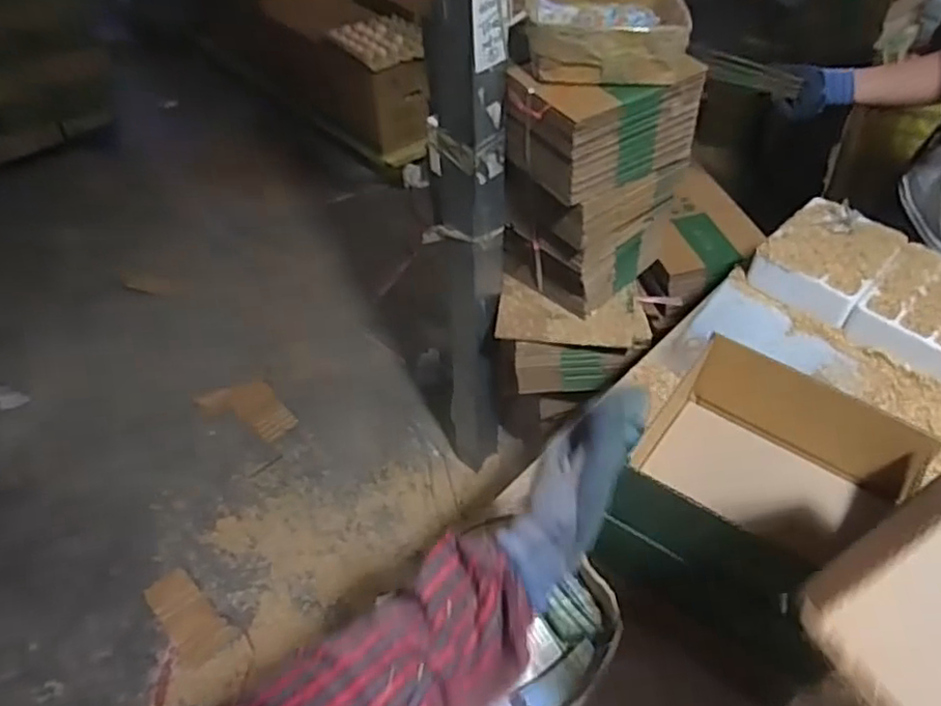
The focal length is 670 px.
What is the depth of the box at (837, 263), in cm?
115.9
